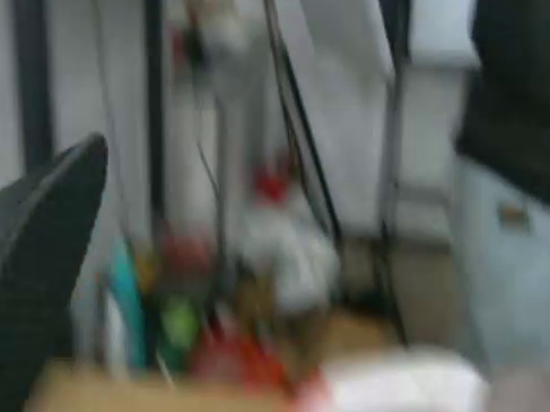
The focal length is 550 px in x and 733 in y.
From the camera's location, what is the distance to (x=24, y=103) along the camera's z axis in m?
0.79

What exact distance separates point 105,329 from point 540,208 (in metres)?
0.77

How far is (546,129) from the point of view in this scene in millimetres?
803

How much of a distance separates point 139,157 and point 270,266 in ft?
2.93

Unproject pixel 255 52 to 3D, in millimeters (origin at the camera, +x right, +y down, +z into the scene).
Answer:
(-80, -511, 2398)

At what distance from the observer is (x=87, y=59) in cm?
103.9

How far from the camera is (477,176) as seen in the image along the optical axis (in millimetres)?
890

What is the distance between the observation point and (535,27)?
0.77 m

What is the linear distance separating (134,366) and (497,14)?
825 millimetres

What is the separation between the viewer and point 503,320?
0.88m

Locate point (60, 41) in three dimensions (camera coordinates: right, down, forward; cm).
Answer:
(-37.4, -21.7, 95.4)

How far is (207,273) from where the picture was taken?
52.36 inches

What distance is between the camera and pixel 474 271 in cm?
91.1

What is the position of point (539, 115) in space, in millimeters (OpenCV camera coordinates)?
(400, -102, 804)

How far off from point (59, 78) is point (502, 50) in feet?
2.44

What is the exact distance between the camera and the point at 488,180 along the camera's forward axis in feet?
2.85
